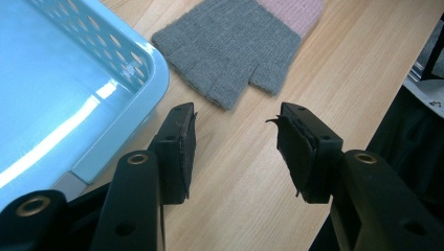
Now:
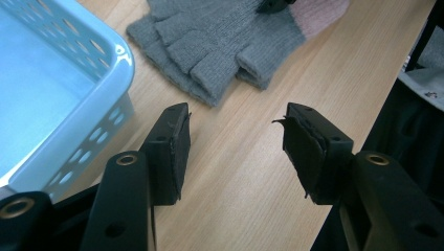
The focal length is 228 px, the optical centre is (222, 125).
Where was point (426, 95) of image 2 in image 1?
[431, 104]
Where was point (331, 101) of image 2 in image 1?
[336, 108]
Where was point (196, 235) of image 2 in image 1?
[209, 226]
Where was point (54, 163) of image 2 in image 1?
[106, 154]
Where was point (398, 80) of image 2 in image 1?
[405, 88]
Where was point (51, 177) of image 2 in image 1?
[103, 165]
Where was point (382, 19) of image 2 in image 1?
[388, 31]
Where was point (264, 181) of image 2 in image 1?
[271, 179]
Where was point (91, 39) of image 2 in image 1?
[132, 51]
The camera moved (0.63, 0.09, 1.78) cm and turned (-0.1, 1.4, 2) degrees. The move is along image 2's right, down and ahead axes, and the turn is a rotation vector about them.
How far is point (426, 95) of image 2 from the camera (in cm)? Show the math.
In image 1: (431, 104)
Lens distortion: small
Corrected for the turn = (431, 104) rotated by (0.1, -1.4, -2) degrees = (420, 97)
Shift in x = 420 - 426 = -6 px, too small to triangulate
Depth: about 24.2 cm
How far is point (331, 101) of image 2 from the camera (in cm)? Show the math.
In image 1: (336, 108)
Lens distortion: small
Corrected for the turn = (336, 108) rotated by (0.1, -1.4, -2) degrees = (328, 104)
Shift in x = 328 - 331 = -3 px, too small to triangulate
Depth: about 20.9 cm
